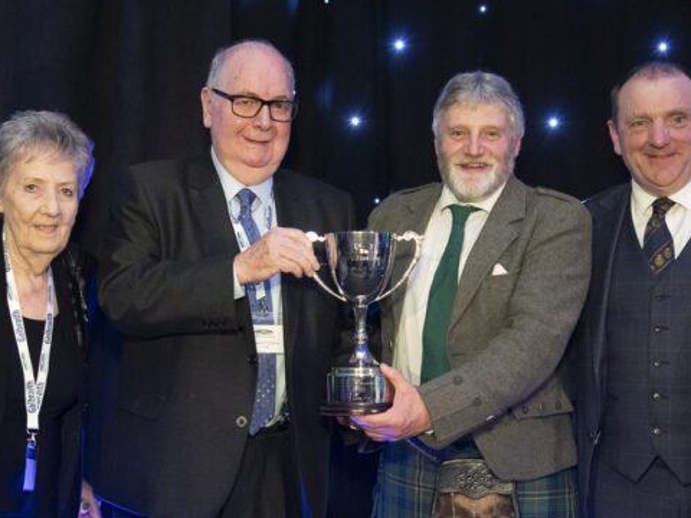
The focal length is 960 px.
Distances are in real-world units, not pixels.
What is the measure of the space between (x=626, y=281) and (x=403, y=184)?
870 mm

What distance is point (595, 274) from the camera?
9.21 feet

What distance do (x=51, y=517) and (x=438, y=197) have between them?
1.37 m

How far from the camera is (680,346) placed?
8.64 ft

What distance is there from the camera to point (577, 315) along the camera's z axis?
8.41ft

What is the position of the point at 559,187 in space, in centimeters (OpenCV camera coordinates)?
(72, -24, 335)

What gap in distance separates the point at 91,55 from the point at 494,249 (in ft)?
4.61

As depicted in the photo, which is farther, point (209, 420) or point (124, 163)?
point (124, 163)

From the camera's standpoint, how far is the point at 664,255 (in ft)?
8.96

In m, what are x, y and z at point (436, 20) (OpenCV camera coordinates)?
(0.31, -0.81, 3.36)

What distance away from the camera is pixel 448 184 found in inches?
107

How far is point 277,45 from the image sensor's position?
3226mm

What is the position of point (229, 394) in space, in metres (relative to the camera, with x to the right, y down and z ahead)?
(-0.28, 0.33, 2.28)

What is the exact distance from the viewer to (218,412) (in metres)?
2.26

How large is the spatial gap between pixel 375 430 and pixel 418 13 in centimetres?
164

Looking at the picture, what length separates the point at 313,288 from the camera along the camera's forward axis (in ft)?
8.09

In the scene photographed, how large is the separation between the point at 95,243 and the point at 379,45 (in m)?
1.19

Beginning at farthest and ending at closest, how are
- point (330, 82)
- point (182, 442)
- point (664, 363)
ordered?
1. point (330, 82)
2. point (664, 363)
3. point (182, 442)

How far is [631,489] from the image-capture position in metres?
2.63

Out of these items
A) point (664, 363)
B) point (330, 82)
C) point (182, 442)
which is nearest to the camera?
point (182, 442)

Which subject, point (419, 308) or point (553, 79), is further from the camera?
point (553, 79)

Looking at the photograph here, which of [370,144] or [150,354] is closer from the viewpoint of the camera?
[150,354]

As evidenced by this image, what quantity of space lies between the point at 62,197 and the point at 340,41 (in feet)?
4.41
